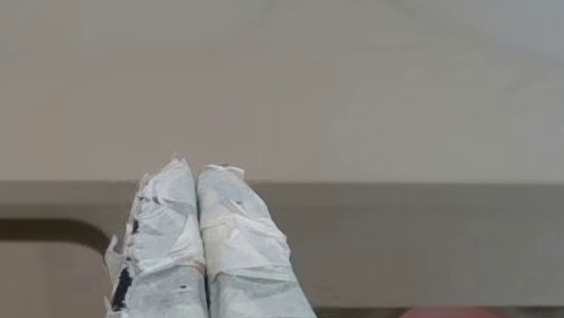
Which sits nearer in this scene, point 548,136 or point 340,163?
point 340,163

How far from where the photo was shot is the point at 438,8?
46.1 centimetres

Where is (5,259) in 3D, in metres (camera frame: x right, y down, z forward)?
(-0.127, 0.046, 0.297)

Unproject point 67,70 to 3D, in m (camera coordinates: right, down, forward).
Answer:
(-0.112, -0.047, 0.348)

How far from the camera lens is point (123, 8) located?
40.5 cm

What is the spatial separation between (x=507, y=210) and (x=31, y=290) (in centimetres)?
22.7

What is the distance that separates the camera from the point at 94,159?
296mm

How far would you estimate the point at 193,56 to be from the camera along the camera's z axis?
377mm

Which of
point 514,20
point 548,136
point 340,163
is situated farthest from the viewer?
point 514,20

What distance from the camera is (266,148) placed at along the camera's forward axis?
1.057ft

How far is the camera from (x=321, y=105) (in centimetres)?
35.9

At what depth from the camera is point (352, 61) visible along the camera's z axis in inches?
15.62

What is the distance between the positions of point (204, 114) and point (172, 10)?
105 mm

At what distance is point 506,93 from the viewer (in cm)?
39.4

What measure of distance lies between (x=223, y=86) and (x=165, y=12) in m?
0.081

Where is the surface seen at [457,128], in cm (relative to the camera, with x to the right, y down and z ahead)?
(8.2, -1.4, 36.0)

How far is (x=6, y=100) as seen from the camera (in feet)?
1.048

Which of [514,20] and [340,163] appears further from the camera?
[514,20]

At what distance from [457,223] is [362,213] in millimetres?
48

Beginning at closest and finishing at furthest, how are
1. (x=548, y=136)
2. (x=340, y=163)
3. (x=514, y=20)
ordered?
1. (x=340, y=163)
2. (x=548, y=136)
3. (x=514, y=20)

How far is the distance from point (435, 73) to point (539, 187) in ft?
0.301

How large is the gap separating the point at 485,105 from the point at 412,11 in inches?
3.91
